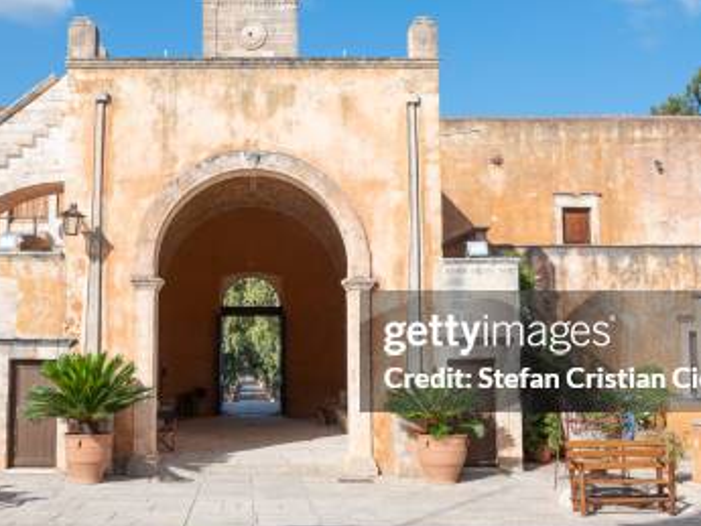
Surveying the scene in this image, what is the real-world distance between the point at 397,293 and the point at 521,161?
1077cm

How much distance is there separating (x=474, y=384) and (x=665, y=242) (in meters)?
11.4

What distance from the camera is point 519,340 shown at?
15148 mm

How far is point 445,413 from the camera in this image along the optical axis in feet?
44.9

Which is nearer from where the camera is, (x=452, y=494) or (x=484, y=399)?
(x=452, y=494)

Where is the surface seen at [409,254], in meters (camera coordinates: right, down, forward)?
(0.86, -0.13, 14.43)

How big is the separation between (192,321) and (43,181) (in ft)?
26.0

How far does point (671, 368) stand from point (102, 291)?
1033 centimetres

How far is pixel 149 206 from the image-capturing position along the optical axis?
14.1 metres

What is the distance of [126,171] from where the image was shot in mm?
14157

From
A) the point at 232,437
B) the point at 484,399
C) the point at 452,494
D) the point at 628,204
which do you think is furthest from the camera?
the point at 628,204

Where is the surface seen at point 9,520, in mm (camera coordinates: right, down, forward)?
(-3569, 2706, 9904)

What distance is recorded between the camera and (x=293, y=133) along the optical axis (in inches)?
571

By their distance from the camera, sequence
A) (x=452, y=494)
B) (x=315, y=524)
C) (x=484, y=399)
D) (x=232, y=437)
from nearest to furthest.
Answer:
1. (x=315, y=524)
2. (x=452, y=494)
3. (x=484, y=399)
4. (x=232, y=437)

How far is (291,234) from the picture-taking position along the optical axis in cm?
2324

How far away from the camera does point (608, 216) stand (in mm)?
24164

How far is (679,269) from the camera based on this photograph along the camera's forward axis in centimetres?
1854

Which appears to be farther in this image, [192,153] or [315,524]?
[192,153]

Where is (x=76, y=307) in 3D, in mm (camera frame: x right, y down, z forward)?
(-4021, 663, 13850)

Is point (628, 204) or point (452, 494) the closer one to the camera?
point (452, 494)

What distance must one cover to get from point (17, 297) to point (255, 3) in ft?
29.5

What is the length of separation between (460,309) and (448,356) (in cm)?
71

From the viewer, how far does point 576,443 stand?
36.9 feet
